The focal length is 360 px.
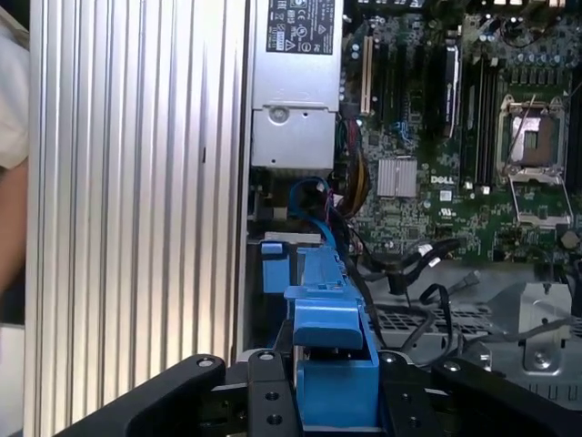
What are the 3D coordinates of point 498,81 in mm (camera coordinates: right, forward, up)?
(236, 405, 161)

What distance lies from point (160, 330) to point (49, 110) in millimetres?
303

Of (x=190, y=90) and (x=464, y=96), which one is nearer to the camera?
(x=464, y=96)

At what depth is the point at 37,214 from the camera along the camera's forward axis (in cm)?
44.1

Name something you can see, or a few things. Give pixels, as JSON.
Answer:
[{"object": "blue wire", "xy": [296, 198]}]

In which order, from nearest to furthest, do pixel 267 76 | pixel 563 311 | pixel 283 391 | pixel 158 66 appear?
pixel 283 391 → pixel 267 76 → pixel 563 311 → pixel 158 66

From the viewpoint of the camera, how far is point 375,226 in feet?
1.370

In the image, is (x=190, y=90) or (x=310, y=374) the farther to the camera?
(x=190, y=90)

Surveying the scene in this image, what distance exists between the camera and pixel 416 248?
0.419 meters

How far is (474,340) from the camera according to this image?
310 mm

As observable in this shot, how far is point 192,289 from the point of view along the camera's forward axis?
0.447 m

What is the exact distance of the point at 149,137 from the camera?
0.438 m

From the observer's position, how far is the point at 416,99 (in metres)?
0.409

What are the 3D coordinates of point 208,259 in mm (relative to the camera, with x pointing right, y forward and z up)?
(-103, 447, -46)

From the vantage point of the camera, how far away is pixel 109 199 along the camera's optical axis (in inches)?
17.31

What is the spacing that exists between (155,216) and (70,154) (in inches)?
5.05

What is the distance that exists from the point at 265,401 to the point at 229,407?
2.1 centimetres

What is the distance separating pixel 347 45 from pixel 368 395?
0.395 meters
